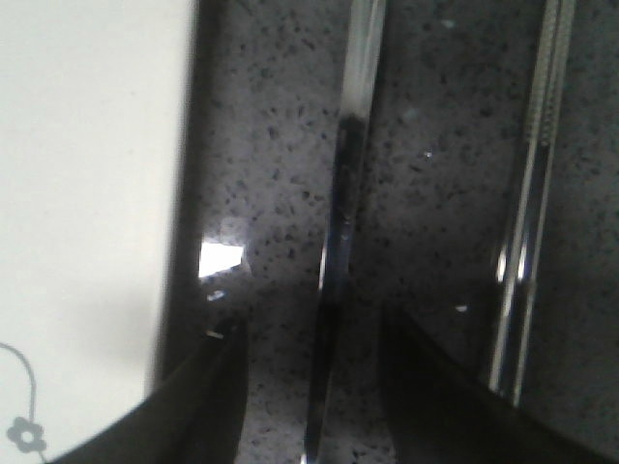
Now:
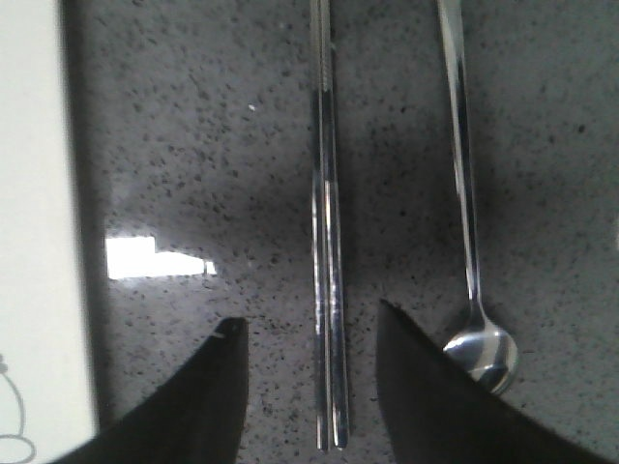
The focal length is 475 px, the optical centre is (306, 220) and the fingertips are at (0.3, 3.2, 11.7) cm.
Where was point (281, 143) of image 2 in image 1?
[459, 210]
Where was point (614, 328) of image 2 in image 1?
out of view
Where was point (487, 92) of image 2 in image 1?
out of view
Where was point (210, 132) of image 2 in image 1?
[363, 180]
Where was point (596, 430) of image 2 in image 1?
out of view
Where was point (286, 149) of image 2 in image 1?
[465, 220]
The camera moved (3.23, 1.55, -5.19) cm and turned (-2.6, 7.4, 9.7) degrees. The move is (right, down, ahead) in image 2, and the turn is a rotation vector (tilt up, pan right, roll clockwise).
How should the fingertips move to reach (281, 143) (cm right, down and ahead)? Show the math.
Same point in image 1: (459, 210)
Lens distortion: small
Corrected for the turn = (459, 210) rotated by (2.6, -7.4, -9.7) degrees = (389, 169)
Shift in x = 389 − 281 = 108 px
Pixels from centre = 389 − 306 = 83 px
Depth = (focal length × move right − pixels from centre × move ahead) / shift = (475 × 3.23 − 83 × (-5.19)) / 108 = (1534.25 − (-430.77)) / 108 = 1965.02 / 108 = 18.2 cm
Right of the camera = (x − centre x) × depth / focal length = (281 − 306) × 18.2 / 475 = -1.0 cm
Down from the camera = (y − centre y) × depth / focal length = (143 − 220) × 18.2 / 475 = -3.0 cm
From the fingertips = (right, down, depth) − fingertips = (-1.0, -3.0, 18.2) − (0.3, 3.2, 11.7) = (-1.3, -6.2, 6.5) cm
Between the fingers? no
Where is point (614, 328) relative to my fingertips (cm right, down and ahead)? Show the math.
Same point in image 1: out of view, so can't triangulate
Depth by eye ≈ 21.0 cm
Right of the camera = (x − centre x) × depth / focal length = (614 − 306) × 21.0 / 475 = 13.6 cm
Down from the camera = (y − centre y) × depth / focal length = (328 − 220) × 21.0 / 475 = 4.8 cm
From the fingertips = (right, down, depth) − fingertips = (13.6, 4.8, 21.0) − (0.3, 3.2, 11.7) = (13.3, 1.6, 9.3) cm
Between the fingers? no
